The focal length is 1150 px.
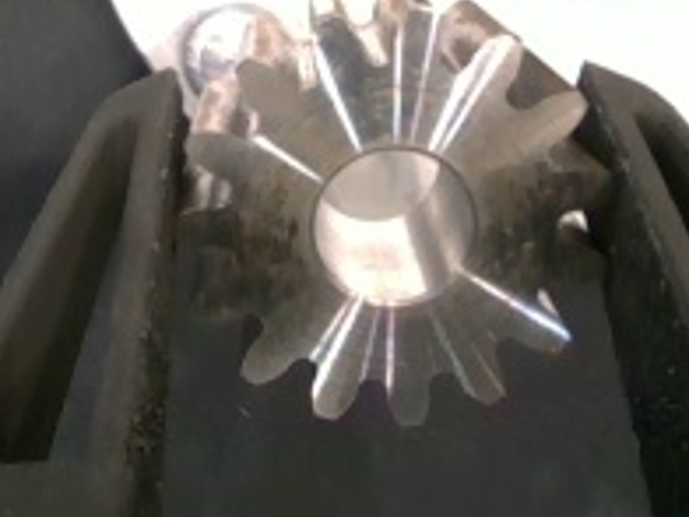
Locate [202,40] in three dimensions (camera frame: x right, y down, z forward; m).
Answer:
(-0.019, -0.028, 0.146)

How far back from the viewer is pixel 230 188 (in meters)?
0.107

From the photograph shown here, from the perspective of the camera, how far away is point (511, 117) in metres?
0.107

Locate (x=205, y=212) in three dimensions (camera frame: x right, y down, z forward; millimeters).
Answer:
(-13, -4, 109)

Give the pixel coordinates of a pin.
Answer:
[219,47]

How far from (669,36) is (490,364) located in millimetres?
73

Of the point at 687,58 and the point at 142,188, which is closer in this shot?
the point at 142,188

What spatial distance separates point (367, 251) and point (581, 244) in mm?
20

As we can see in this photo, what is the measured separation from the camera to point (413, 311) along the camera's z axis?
0.361 ft

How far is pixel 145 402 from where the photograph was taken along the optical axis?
8.4 centimetres

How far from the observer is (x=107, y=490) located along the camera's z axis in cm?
7.4

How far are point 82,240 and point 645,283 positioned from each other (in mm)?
48

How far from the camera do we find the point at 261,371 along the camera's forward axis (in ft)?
0.373

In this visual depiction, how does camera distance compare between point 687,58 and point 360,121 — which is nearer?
point 360,121

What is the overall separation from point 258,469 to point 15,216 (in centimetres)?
5.8

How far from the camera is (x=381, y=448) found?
0.627 ft

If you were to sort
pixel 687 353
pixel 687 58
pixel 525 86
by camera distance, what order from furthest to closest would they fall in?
pixel 687 58 → pixel 525 86 → pixel 687 353

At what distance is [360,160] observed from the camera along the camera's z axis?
0.106 meters
